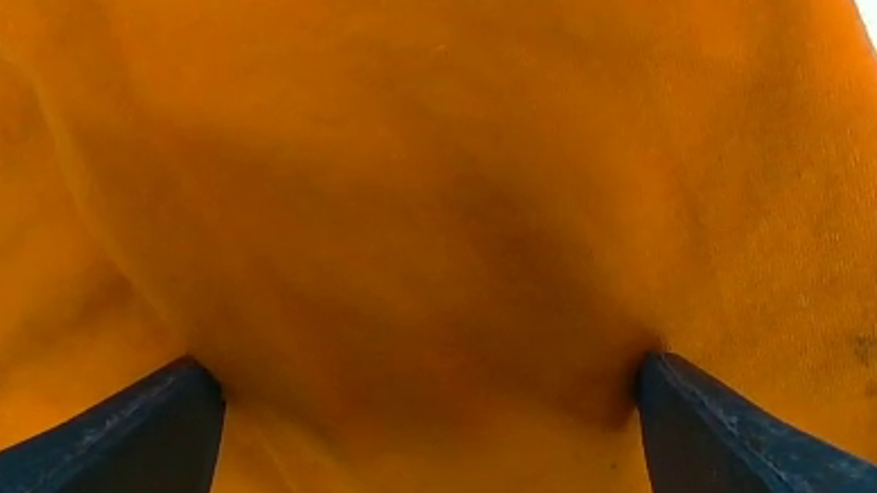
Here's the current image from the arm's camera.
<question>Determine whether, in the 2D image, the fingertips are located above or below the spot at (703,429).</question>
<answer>above</answer>
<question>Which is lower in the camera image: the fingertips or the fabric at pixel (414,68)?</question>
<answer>the fingertips</answer>
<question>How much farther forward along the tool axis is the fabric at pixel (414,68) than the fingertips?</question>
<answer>1.7 cm</answer>
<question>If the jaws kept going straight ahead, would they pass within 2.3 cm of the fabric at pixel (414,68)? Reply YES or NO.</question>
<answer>NO</answer>
